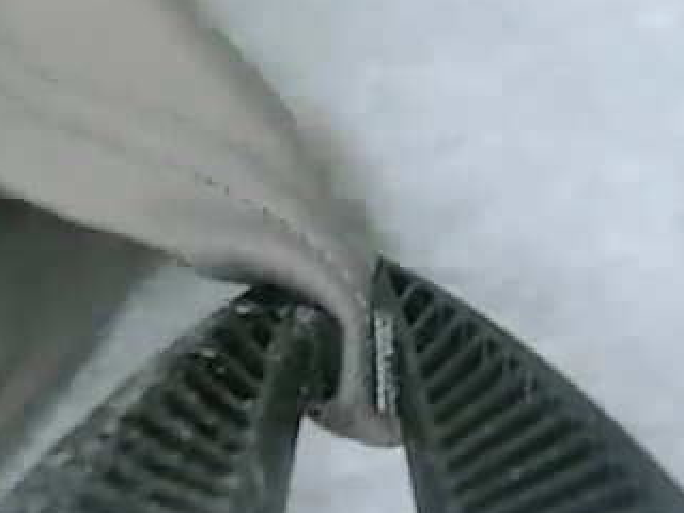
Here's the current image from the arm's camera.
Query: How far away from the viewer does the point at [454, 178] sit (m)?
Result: roughly 0.367 metres
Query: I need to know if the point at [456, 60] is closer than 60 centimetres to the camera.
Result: yes
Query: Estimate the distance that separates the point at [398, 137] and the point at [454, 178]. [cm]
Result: roughly 2.6 centimetres
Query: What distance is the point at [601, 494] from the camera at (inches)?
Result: roughly 3.6 inches
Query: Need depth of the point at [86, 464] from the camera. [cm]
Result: roughly 9.8 centimetres
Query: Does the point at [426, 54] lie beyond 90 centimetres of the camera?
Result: no
